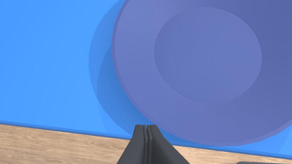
<question>In the tool frame, what's the up-or-down component of the offset to the plate near (x=208, y=66) from the tool axis?</question>
<answer>up: 4.0 cm</answer>
<question>How far must I translate sideways so my jaws align with the plate near (x=208, y=66)?</question>
<answer>right: 6.4 cm</answer>
<question>Distance the end effector must still advance to draw even with the plate near (x=208, y=66)?</question>
<answer>7.9 cm</answer>
